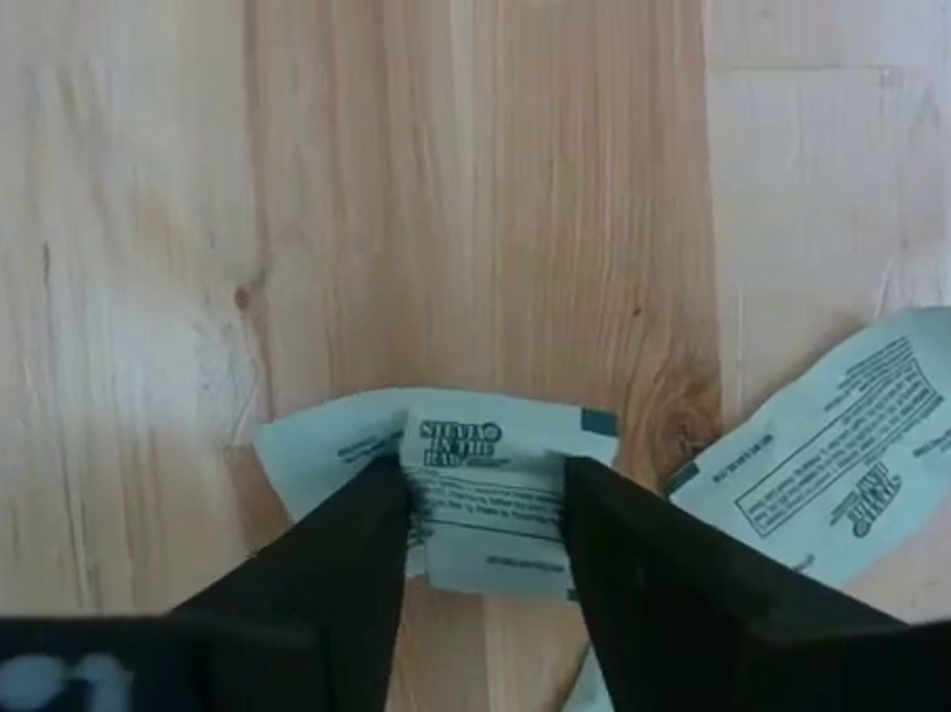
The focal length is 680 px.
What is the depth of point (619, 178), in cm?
10.9
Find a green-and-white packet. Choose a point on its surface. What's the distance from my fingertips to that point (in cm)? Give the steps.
Where the fingertips would meet: pixel (491, 489), depth ≈ 11.0 cm
Green-and-white packet: pixel (822, 481), depth ≈ 11.0 cm
Ahead = object depth − fingertip depth = 11.0 − 11.0 = 0.0 cm
Right of the fingertips ≈ 5.4 cm
Down from the fingertips ≈ -0.1 cm
Total distance = √(ahead² + right² + down²) = √(0.0² + 5.4² + (-0.1)²) = 5.4 cm
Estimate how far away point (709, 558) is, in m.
0.07
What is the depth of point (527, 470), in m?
0.10
